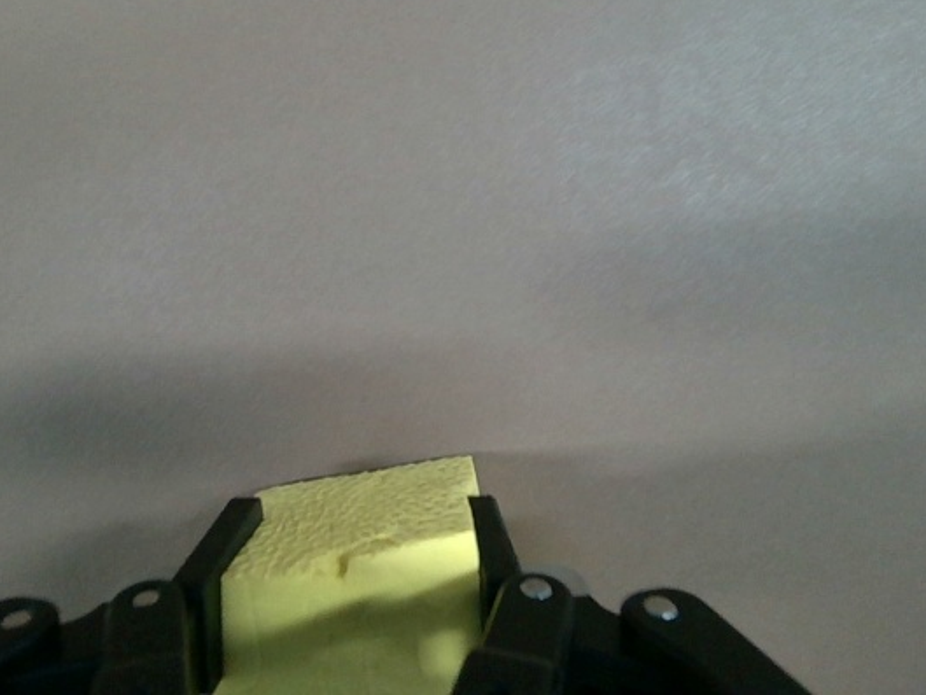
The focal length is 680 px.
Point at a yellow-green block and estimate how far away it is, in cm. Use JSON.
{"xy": [350, 594], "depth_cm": 12.3}
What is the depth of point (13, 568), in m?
0.195
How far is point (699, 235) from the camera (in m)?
0.177
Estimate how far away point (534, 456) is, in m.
0.182
